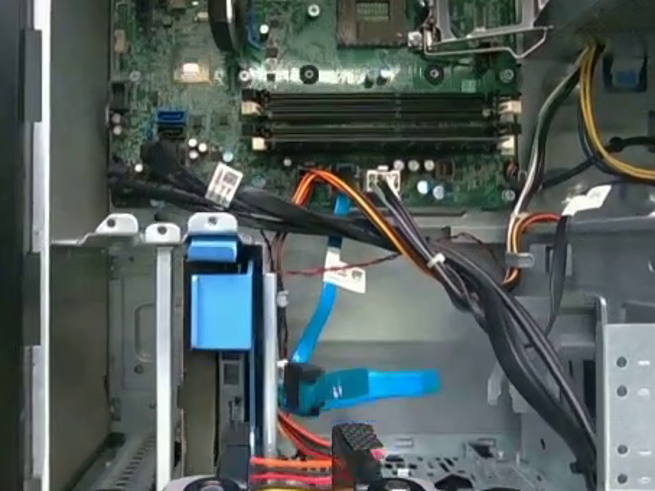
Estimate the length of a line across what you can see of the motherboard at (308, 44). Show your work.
Real span ≈ 23.9 cm
Opposite edges: (111, 44), (518, 44)
Apparent span = 518 - 111 = 407 px
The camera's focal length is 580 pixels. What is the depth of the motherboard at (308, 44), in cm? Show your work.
Distance from the camera = focal length * real span / apparent span = 580 * 23.9 / 407 = 34.1 cm
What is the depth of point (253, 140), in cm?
32.5
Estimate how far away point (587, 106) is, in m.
0.317
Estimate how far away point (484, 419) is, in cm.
35.8
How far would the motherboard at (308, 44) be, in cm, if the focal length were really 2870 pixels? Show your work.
Distance from the camera = focal length * real span / apparent span = 2870 * 23.9 / 407 = 168.5 cm
